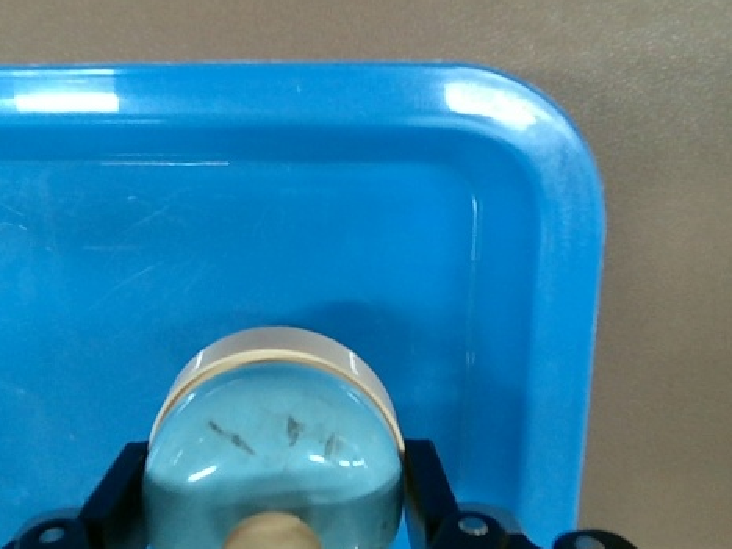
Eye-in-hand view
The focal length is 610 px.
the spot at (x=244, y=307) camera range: 0.176 m.
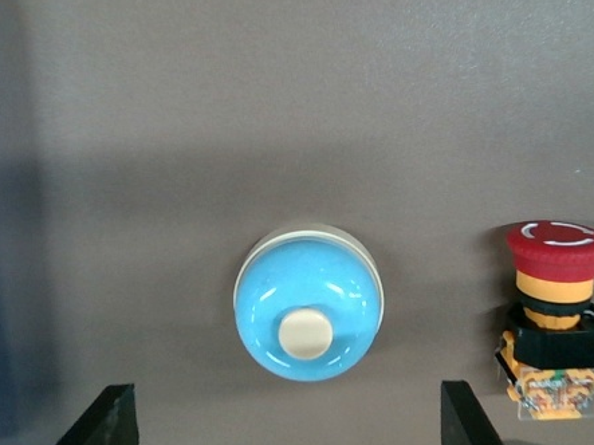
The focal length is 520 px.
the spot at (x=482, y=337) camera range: 0.232 m.
